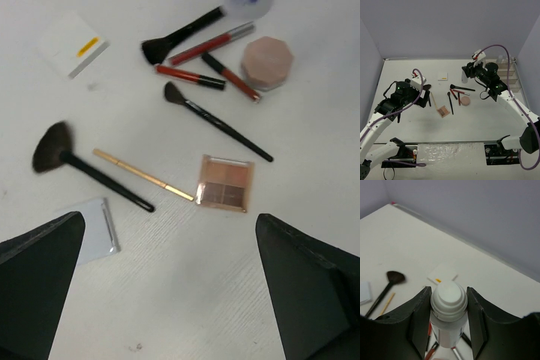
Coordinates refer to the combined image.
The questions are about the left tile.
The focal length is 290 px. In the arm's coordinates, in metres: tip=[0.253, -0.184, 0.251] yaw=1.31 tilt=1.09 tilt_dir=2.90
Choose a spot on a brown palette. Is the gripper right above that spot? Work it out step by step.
Brown palette: pixel (226, 184)
Spot straight below the gripper: (185, 234)
Gap right in the image ≈ 0.055 m
Gap up in the image ≈ 0.065 m
Image right, in the arm's axes = (cos(yaw), sin(yaw)) = (cos(1.31), sin(1.31)) = (0.258, 0.966)
Image up, in the arm's axes = (-sin(yaw), cos(yaw)) = (-0.966, 0.258)
Move = gap right × image right + gap up × image up = 0.055 × (0.258, 0.966) + 0.065 × (-0.966, 0.258) = (-0.049, 0.070) m
Goal = tip + move = (0.253, -0.184) + (-0.049, 0.070) = (0.204, -0.114) m
Length of the move = √((-0.049)² + 0.070²) = 0.085 m
Lined up (within 0.02 m)? 0.085 ≥ 0.02, so no
